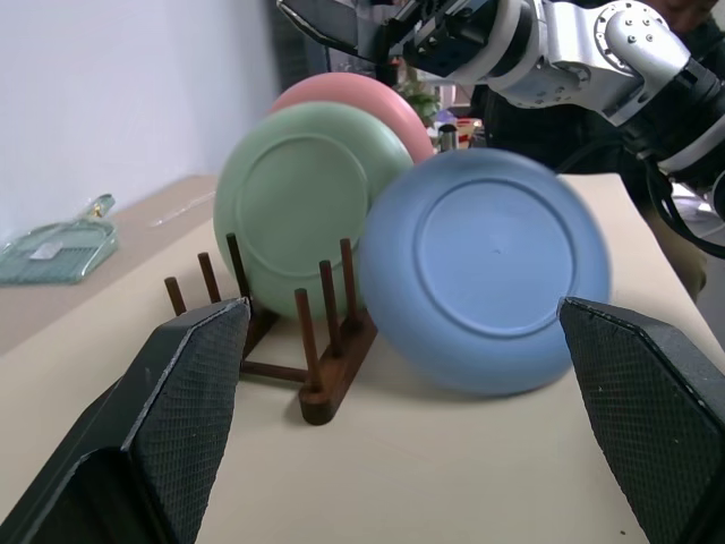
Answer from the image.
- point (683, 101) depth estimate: 11 in
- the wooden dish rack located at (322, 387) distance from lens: 11 in
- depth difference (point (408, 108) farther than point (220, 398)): 12 in
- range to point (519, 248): 12 in
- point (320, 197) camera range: 14 in
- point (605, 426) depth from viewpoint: 3 in
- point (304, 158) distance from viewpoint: 15 in
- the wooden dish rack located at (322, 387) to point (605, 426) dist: 9 in
